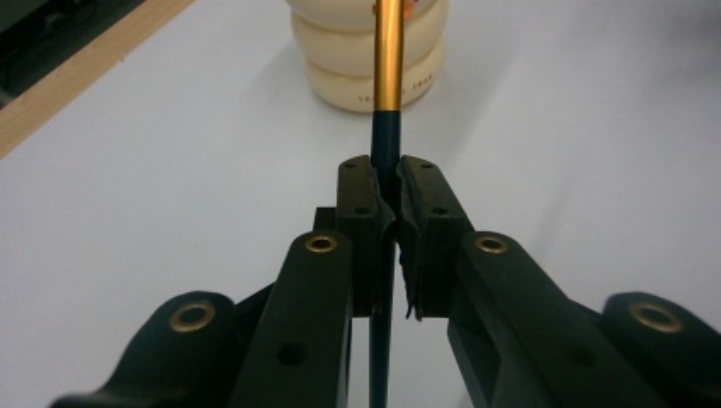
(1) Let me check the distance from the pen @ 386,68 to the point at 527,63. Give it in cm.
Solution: 23.1 centimetres.
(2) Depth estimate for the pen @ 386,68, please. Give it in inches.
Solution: 3.7 inches.
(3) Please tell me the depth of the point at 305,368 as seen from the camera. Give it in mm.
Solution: 49 millimetres.
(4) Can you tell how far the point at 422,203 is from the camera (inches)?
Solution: 3.3 inches.
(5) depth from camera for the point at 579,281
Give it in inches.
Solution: 7.6 inches.
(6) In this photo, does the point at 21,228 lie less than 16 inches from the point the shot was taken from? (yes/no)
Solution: Yes.
